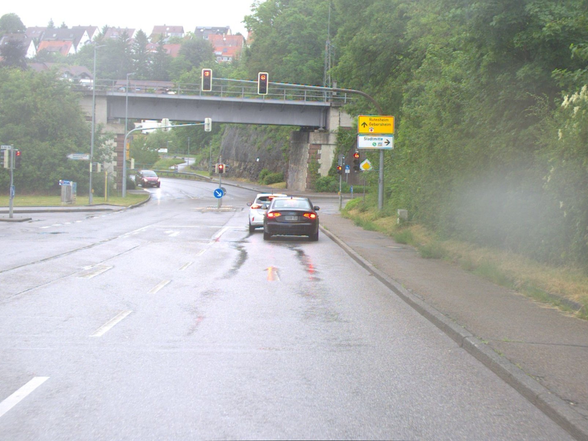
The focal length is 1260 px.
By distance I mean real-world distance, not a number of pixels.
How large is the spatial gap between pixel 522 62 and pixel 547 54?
2.12 ft

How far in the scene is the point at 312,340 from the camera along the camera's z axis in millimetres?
13460

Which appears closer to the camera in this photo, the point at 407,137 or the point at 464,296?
the point at 464,296

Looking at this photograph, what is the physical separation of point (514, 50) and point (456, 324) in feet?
48.3

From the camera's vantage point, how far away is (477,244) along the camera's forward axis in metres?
32.6

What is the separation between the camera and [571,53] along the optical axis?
87.8ft

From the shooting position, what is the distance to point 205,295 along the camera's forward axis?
62.1 ft

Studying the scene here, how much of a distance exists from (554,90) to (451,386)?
17901 millimetres

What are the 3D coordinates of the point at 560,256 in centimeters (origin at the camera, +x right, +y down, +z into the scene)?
(498, 66, 2348)

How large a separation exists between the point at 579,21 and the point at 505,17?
11.6 feet

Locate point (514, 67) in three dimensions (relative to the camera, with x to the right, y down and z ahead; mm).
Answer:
(4884, -3373, 27864)

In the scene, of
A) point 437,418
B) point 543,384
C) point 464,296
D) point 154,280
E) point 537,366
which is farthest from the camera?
point 154,280

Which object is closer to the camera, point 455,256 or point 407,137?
point 455,256

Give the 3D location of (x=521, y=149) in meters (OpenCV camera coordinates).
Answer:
(4.88, -1.52, 26.99)

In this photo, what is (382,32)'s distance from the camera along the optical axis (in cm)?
6697

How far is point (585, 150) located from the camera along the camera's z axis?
69.7 ft

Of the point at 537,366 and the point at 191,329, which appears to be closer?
the point at 537,366

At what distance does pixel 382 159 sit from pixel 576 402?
56979 millimetres

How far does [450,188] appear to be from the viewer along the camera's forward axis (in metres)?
39.0

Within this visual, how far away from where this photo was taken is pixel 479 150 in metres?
30.8

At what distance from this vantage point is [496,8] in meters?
27.0

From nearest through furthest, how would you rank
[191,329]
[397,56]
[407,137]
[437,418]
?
[437,418]
[191,329]
[407,137]
[397,56]

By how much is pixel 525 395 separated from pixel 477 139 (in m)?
25.1
